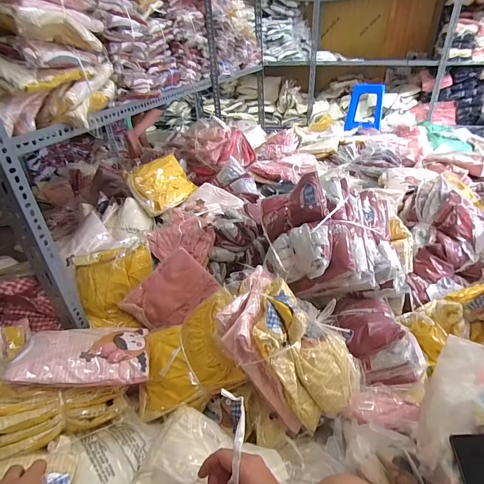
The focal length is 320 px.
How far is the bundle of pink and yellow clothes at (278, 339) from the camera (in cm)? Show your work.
Edge pixels: (240, 286), (343, 411)
Real size ≈ 34.1 cm
Apparent size = √((343 − 240)² + (411 − 286)²) = 162 px
Distance = focal length × real size / apparent size = 320 × 34.1 / 162 = 67.4 cm
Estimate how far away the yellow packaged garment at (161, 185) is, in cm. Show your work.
Edge pixels: (137, 201), (182, 168)
Real size ≈ 21.7 cm
Apparent size = √((182 − 137)² + (201 − 168)²) = 56 px
Distance = focal length × real size / apparent size = 320 × 21.7 / 56 = 124.0 cm
